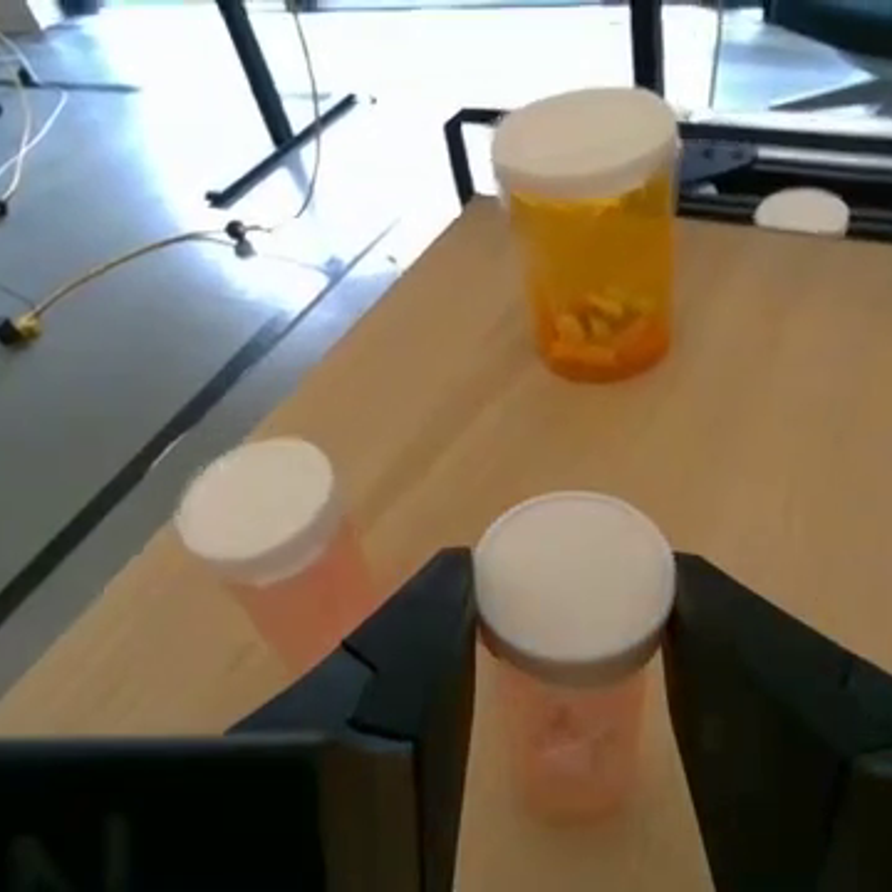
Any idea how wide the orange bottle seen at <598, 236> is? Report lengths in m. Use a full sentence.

Width-wise, the orange bottle seen at <598, 236> comes in at 0.039 m.

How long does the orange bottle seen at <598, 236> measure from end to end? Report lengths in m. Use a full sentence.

The estimate for the length of the orange bottle seen at <598, 236> is 0.075 m.

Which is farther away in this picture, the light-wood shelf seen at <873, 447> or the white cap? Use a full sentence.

When the light-wood shelf and the white cap are compared by camera distance, the farther is the light-wood shelf.

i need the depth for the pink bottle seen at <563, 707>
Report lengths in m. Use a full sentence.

From the look of it, the pink bottle seen at <563, 707> is 0.106 m from the camera.

